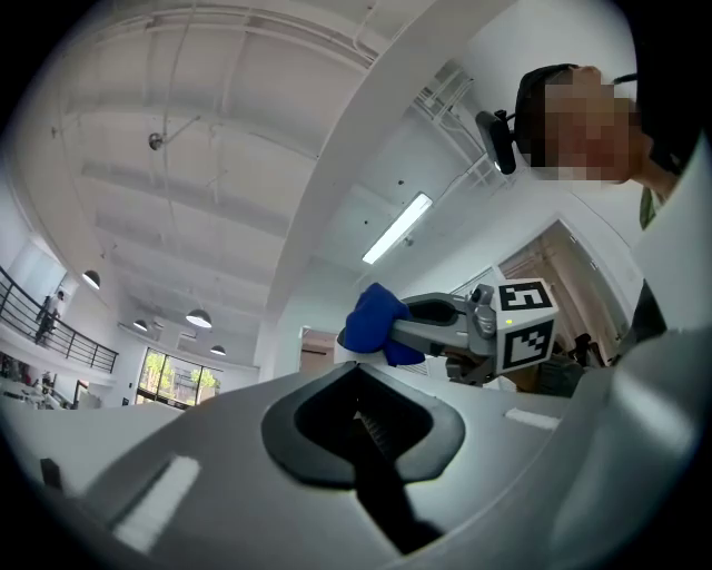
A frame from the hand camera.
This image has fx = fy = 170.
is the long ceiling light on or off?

it's on

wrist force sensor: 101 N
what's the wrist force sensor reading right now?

the wrist force sensor reads 101 N.

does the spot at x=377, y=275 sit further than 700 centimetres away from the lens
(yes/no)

no

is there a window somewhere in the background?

yes, there is

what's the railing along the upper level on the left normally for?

it's there to keep people from falling off the edge.

